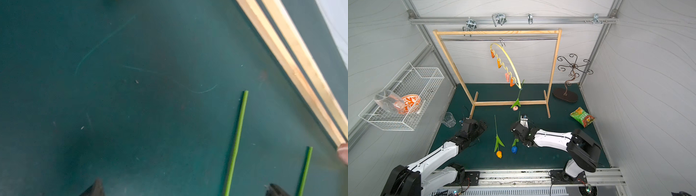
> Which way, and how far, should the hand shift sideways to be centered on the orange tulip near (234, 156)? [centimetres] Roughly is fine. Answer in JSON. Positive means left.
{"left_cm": -6}
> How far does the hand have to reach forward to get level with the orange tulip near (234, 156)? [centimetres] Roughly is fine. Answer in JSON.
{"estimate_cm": 8}
